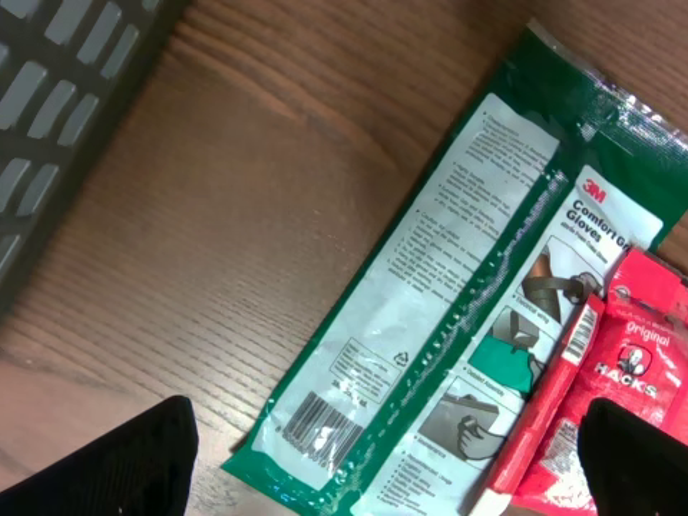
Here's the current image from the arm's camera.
Prompt: After a left-right flip of the image, is the red snack packet located at column 675, row 360 to the right or left of the white barcode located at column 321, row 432?
Response: Left.

Prompt: If x increases rightward in the image, is the image x of the red snack packet located at column 675, row 360 minus the image x of the white barcode positive or negative?
Response: Positive.

